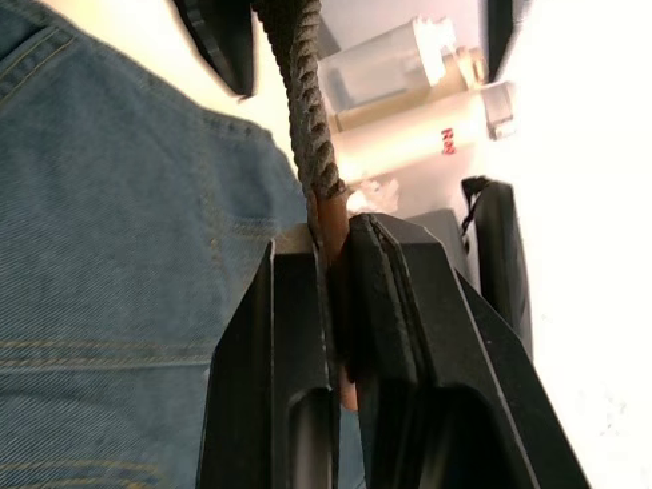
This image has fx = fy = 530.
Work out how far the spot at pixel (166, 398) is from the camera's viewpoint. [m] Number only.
0.200
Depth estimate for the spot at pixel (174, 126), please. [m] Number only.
0.278
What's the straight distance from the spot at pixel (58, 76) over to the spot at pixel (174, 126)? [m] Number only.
0.086
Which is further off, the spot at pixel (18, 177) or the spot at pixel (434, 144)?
spot at pixel (434, 144)
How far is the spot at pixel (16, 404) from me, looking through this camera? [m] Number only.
0.136
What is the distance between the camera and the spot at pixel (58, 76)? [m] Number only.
0.195
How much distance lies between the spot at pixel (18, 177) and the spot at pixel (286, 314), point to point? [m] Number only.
0.135
